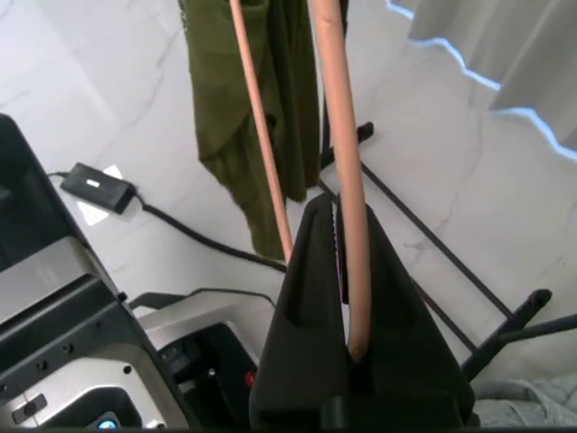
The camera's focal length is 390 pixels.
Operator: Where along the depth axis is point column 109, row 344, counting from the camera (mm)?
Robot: about 377 mm
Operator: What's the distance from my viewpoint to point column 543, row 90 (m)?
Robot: about 1.179 m
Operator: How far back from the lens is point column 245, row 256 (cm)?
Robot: about 112.9 cm
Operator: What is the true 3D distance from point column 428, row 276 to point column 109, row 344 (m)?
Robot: about 0.908 m
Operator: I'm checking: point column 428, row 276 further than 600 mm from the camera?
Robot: yes
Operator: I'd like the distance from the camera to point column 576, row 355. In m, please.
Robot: about 0.980 m
